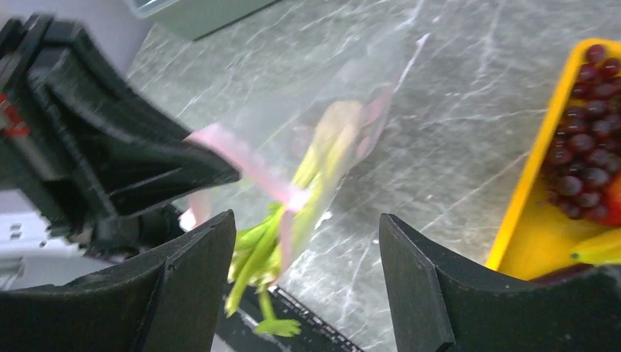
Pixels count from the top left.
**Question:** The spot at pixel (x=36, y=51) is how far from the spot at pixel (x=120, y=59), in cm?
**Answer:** 60.9 cm

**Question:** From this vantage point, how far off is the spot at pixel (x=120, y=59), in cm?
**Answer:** 66.8 cm

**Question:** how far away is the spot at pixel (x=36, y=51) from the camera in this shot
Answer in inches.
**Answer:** 5.7 in

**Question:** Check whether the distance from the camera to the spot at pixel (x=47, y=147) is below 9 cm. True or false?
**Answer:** false

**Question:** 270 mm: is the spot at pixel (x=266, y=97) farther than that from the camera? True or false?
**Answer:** true

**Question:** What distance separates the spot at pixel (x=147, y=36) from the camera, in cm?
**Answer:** 67.2 cm

